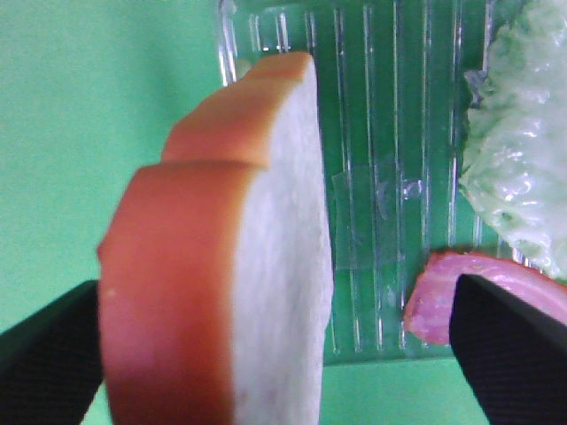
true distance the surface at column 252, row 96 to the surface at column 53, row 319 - 6.4cm
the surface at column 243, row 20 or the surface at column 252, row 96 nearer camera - the surface at column 252, row 96
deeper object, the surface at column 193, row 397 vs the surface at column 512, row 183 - the surface at column 512, row 183
